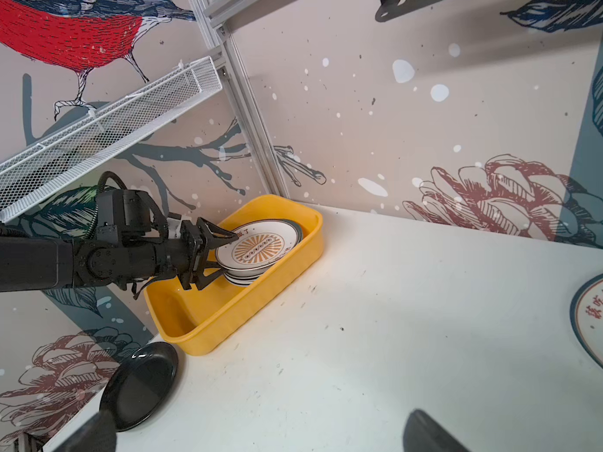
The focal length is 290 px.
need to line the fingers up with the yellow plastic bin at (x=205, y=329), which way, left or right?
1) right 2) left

2

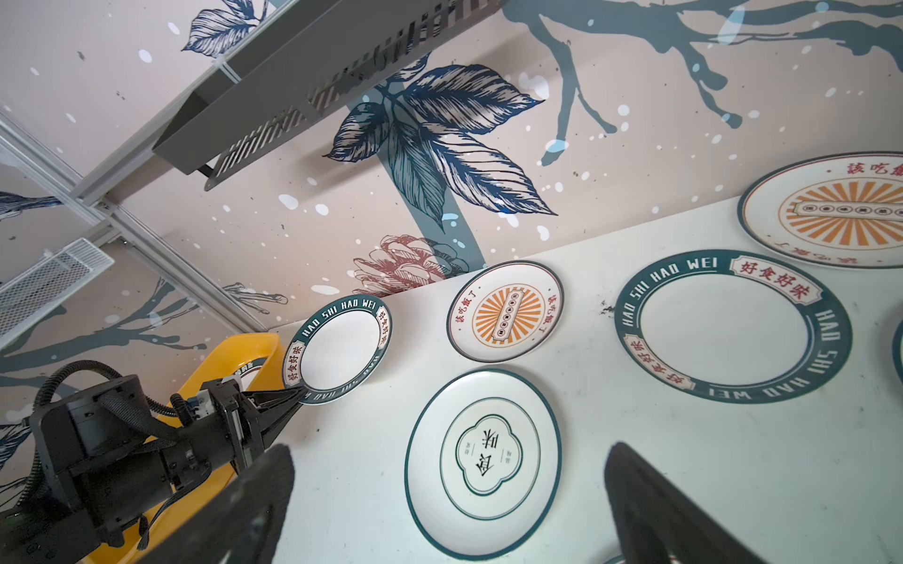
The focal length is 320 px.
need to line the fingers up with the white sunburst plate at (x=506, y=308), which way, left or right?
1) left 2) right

2

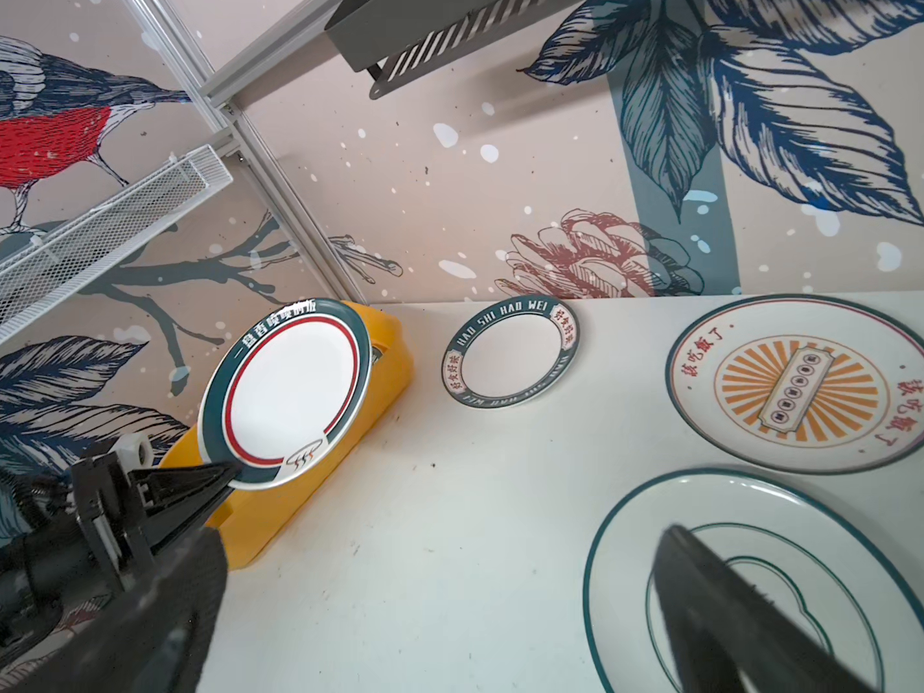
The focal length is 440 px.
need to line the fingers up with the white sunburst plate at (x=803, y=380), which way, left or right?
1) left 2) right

2

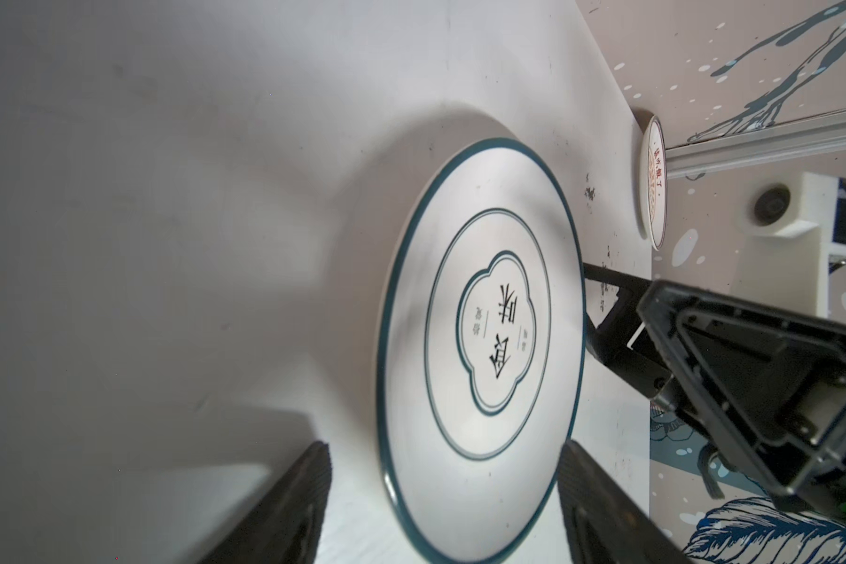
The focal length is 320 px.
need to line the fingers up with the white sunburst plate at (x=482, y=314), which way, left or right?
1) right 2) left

1

